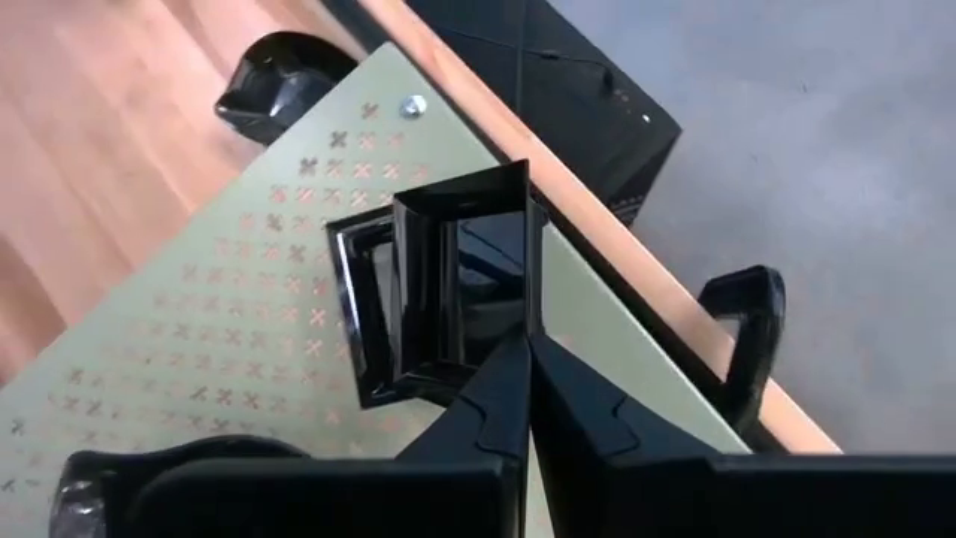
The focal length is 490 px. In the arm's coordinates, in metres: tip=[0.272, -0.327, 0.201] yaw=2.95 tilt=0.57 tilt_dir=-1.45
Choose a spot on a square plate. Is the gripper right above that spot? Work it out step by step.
Square plate: at (433, 301)
Where the gripper would land: (551, 354)
Error right in the picture ≈ -0.035 m
Error up in the picture ≈ 0.017 m
Picture right, in the arm's axes = (cos(yaw), sin(yaw)) = (cos(2.95), sin(2.95)) = (-0.982, 0.190)
Picture up, in the arm's axes = (-sin(yaw), cos(yaw)) = (-0.190, -0.982)
Move = error right × picture right + error up × picture up = -0.035 × (-0.982, 0.190) + 0.017 × (-0.190, -0.982) = (0.031, -0.023) m
Target = tip + move = (0.272, -0.327) + (0.031, -0.023) = (0.303, -0.350) m
Distance to move = √(0.031² + (-0.023)²) = 0.039 m
Lined up (within 0.02 m)? 0.039 ≥ 0.02, so no
